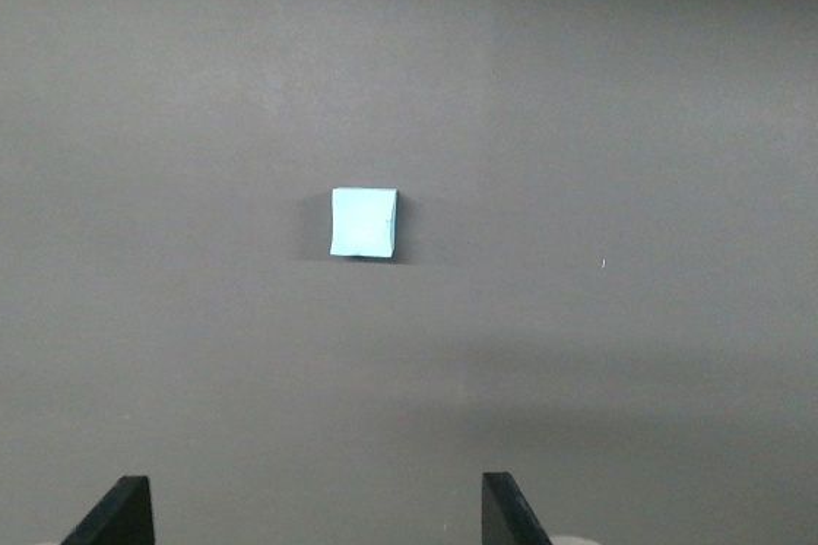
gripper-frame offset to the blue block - 2 cm right / 11 cm up / 40 cm forward.
